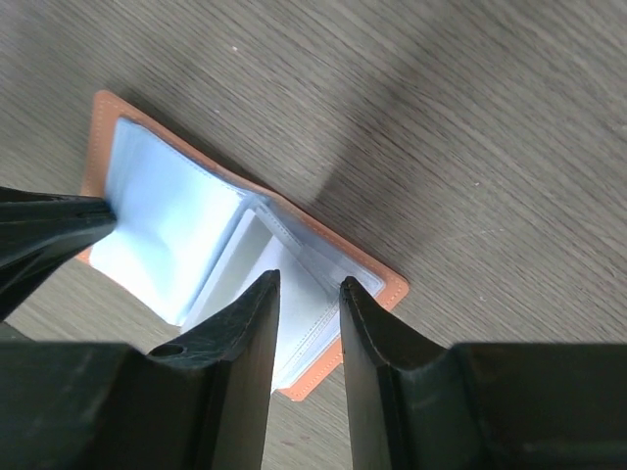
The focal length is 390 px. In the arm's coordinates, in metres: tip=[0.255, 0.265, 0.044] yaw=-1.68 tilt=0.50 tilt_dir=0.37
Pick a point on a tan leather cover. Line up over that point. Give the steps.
Tan leather cover: pixel (110, 108)
Spot straight below the gripper: (321, 253)
Error right in the image ≈ -0.096 m
Error up in the image ≈ 0.059 m
Image right, in the arm's axes = (cos(yaw), sin(yaw)) = (cos(-1.68), sin(-1.68)) = (-0.109, -0.994)
Image up, in the arm's axes = (-sin(yaw), cos(yaw)) = (0.994, -0.109)
Move = error right × image right + error up × image up = -0.096 × (-0.109, -0.994) + 0.059 × (0.994, -0.109) = (0.069, 0.089) m
New position = tip + move = (0.255, 0.265) + (0.069, 0.089) = (0.324, 0.354) m
Length of the move = √(0.069² + 0.089²) = 0.113 m
Lined up to begin with (within 0.02 m)? 0.113 ≥ 0.02, so no
